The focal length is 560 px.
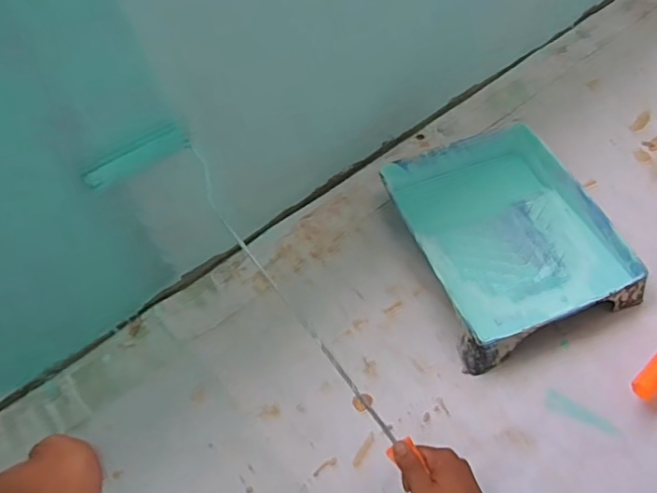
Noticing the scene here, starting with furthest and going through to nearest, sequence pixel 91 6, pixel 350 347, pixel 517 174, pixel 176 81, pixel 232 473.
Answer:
pixel 517 174 > pixel 350 347 > pixel 232 473 > pixel 176 81 > pixel 91 6

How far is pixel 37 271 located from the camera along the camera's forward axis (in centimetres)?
68.7

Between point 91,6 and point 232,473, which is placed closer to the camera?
point 91,6

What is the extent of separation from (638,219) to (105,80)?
0.741 m

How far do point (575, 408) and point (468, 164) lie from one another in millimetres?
401

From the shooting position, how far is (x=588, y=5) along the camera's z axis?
110.1 cm

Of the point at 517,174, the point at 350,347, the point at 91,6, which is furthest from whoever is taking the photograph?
the point at 517,174

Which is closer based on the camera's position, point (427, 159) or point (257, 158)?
point (257, 158)

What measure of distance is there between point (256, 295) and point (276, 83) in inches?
11.61

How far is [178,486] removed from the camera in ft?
2.275

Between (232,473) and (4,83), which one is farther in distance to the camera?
(232,473)

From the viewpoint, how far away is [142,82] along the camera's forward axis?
1.977 feet

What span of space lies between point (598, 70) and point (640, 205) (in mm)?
336

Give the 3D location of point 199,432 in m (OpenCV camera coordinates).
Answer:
(-0.149, 0.226, 0.725)

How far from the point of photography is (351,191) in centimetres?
91.9

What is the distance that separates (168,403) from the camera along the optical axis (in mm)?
752

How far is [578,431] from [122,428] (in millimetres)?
557

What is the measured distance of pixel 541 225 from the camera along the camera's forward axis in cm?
79.8

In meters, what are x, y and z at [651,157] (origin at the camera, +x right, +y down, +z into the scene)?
(0.551, -0.150, 0.865)

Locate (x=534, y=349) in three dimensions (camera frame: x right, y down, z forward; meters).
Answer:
(0.276, 0.139, 0.712)

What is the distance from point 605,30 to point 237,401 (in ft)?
3.279

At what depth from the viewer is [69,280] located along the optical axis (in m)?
0.728

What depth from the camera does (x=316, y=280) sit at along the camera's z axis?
2.737 feet
